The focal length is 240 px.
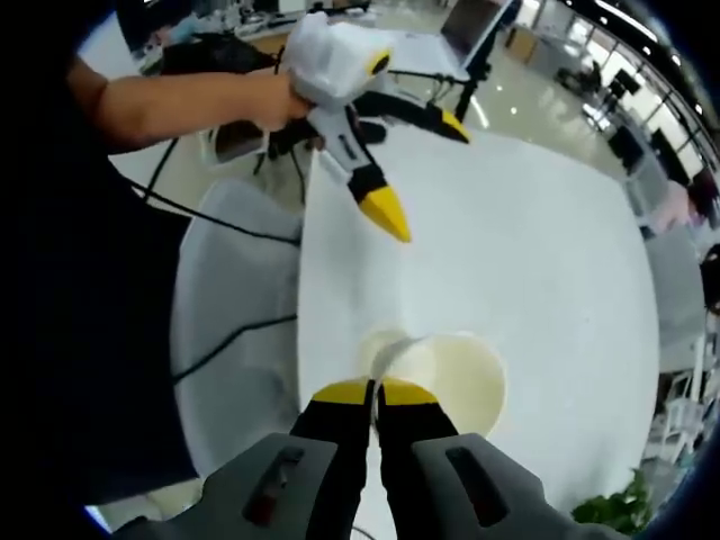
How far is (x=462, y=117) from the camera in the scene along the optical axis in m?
0.58

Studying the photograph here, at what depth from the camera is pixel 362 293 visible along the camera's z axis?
0.36 metres

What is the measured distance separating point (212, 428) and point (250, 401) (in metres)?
0.08

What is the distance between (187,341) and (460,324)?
377 millimetres

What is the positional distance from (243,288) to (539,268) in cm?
51.3

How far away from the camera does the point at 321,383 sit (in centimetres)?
31.6

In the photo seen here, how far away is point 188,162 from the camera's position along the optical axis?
3.642ft

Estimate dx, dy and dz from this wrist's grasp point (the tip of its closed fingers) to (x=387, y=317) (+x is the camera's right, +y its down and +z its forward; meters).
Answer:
(0.011, 0.009, 0.221)

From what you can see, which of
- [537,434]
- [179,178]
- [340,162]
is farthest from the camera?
[179,178]

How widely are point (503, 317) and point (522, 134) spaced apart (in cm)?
215.6

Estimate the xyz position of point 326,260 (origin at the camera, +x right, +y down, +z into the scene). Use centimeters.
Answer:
(-7.1, -2.1, 37.0)

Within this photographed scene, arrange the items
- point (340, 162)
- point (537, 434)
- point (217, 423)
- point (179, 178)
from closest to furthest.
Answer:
point (340, 162) < point (217, 423) < point (537, 434) < point (179, 178)

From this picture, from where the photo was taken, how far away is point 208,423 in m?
0.20

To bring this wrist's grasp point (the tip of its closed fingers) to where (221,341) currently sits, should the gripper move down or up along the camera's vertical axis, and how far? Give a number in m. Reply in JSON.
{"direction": "down", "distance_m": 0.029}

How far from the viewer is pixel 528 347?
342 mm

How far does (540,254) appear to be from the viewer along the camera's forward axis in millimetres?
395

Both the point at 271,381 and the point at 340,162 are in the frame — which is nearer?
the point at 340,162

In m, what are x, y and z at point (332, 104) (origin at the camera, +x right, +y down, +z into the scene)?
(-0.032, -0.138, 0.156)

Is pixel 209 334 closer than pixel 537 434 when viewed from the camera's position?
Yes

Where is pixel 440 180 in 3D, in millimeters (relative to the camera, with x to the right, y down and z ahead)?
(133, -183, 429)

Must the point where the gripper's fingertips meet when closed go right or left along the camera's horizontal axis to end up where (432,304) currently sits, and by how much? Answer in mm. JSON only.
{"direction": "right", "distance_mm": 81}

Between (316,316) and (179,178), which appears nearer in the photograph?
(316,316)

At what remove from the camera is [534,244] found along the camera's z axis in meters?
0.40

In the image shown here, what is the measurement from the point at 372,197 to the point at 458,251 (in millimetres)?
256

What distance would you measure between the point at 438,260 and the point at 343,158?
25.3 cm

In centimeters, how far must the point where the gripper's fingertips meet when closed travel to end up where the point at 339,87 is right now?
20.5

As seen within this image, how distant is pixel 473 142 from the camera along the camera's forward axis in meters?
0.47
